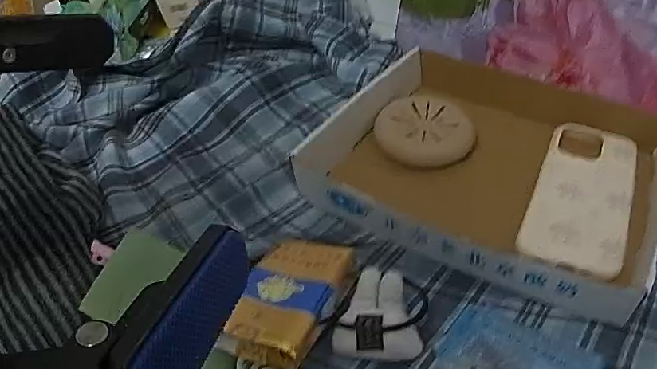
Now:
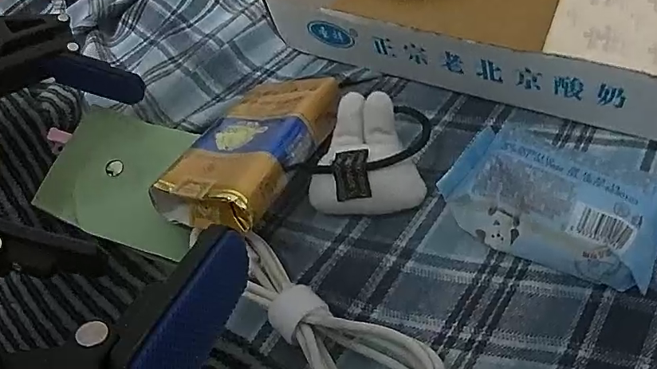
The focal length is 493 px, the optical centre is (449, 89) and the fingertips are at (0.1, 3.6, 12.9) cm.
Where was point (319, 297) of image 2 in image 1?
out of view
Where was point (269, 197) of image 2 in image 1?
[307, 346]
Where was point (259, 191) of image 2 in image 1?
[302, 343]
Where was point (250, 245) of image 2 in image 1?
out of view
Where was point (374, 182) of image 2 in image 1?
[386, 340]
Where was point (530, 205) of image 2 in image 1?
out of view
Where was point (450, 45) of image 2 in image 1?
[446, 236]
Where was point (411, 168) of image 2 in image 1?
[413, 331]
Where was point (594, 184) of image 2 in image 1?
[548, 359]
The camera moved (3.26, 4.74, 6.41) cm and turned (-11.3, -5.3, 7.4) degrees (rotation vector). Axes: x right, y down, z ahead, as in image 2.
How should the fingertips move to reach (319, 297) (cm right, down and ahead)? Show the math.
Match in image 1: out of view, so can't triangulate
Depth by eye ≈ 16.9 cm
Right of the camera ≈ -4.9 cm
Down from the camera ≈ 7.8 cm
Offset = (right, down, depth) − fingertips = (-4.9, 7.8, 16.9) − (0.1, 3.6, 12.9) = (-5.0, 4.2, 4.0) cm
If I closed now, would that point be between the fingertips? no
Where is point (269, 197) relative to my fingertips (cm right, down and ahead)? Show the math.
Match in image 1: (307, 346)
Lens distortion: large, but it mostly cancels out here
Corrected for the turn = (307, 346) rotated by (11.3, 5.3, -7.4) degrees = (389, 241)
Parallax in x = 389 − 269 = 120 px
Pixels from centre = 389 − 449 = -60 px
Depth = (focal length × move right − pixels from centre × move ahead) / parallax = (493 × 3.26 − (-60) × 6.41) / 120 = (1607.18 − (-384.6)) / 120 = 1991.78 / 120 = 16.6 cm
Right of the camera ≈ -6.5 cm
Down from the camera ≈ 3.9 cm
Offset = (right, down, depth) − fingertips = (-6.5, 3.9, 16.6) − (0.1, 3.6, 12.9) = (-6.6, 0.3, 3.7) cm
If I closed now, would that point be between the fingertips? no
